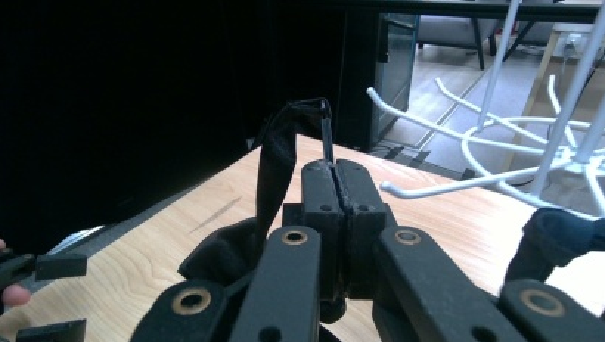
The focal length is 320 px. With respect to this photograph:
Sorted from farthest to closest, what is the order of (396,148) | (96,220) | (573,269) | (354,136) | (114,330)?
(396,148) → (354,136) → (96,220) → (573,269) → (114,330)

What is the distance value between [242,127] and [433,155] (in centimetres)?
101.4

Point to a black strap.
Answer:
(279, 161)

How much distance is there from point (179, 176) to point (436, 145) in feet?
4.457

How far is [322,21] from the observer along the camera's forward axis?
1224 millimetres

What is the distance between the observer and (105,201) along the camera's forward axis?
1.080m

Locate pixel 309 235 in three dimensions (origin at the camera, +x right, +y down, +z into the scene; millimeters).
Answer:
(2, 14, 71)

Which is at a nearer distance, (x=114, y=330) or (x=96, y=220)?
(x=114, y=330)

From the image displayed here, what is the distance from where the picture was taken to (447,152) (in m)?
1.738

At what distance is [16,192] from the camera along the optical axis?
0.856m

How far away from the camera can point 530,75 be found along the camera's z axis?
102.37 inches

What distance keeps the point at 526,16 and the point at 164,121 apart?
1140 mm

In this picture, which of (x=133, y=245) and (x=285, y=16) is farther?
(x=285, y=16)

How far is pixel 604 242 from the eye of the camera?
0.331 feet

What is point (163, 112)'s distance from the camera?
3.698 ft

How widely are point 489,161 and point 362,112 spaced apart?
75.3 centimetres

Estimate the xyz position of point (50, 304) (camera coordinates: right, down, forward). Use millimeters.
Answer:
(-261, 139, 334)

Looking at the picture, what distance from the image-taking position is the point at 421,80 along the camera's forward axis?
8.687ft
